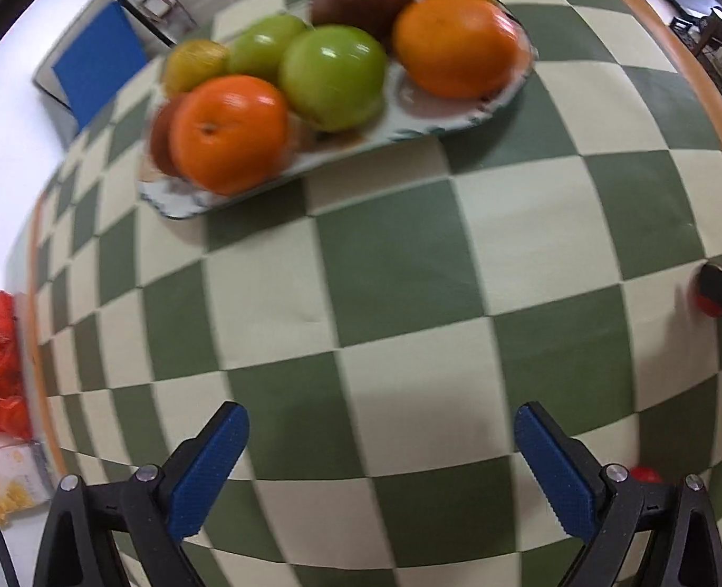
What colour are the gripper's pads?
The gripper's pads are blue.

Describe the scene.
A table with a checkered surface fills most of the view, with a dish of round fruit near the far edge. Two gripper fingers with padded inner faces reach in from the bottom. A few other items are partly visible around the edges.

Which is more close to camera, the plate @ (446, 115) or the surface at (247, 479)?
the plate @ (446, 115)

